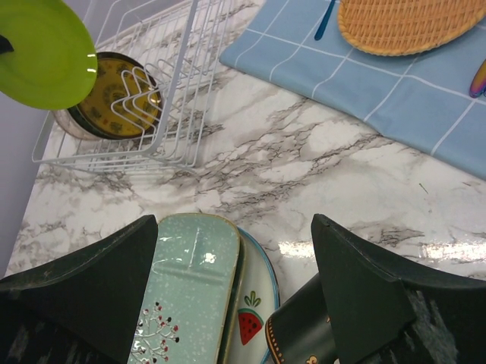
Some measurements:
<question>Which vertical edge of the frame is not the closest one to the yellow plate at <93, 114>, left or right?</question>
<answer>Right.</answer>
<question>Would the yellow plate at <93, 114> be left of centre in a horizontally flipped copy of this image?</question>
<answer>No.</answer>
